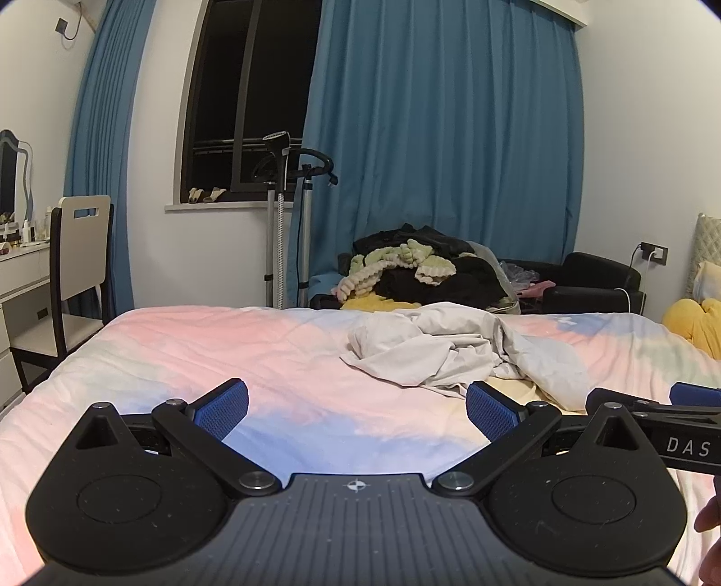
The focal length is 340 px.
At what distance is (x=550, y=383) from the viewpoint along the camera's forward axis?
1.482ft

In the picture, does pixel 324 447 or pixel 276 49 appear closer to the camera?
pixel 324 447

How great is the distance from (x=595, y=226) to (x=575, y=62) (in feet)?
3.699

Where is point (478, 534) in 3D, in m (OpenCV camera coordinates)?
(0.021, 0.040, 0.046)

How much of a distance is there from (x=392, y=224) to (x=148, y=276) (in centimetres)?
136.9

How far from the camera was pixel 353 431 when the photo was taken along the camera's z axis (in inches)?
14.22

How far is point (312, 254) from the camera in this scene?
1.627 meters

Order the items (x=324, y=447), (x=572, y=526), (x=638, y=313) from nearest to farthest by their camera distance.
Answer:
1. (x=572, y=526)
2. (x=324, y=447)
3. (x=638, y=313)

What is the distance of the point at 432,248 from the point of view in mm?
1453

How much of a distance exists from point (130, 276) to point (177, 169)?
651 millimetres

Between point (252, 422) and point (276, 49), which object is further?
point (276, 49)

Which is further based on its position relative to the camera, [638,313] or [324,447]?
[638,313]

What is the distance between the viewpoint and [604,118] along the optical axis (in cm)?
135.7

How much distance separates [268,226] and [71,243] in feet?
2.714

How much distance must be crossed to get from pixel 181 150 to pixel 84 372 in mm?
1568

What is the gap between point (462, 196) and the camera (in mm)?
1658

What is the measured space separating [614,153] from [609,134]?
129 millimetres

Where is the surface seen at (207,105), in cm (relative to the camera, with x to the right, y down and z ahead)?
(-84.1, -111.0, 152.9)

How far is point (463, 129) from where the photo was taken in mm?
1553

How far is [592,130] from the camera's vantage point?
149.0 centimetres

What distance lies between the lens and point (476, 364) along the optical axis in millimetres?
500

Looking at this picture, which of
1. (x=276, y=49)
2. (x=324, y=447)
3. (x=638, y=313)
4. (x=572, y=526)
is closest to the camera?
(x=572, y=526)

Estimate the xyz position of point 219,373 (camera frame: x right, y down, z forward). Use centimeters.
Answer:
(-19.7, 10.3, 44.9)
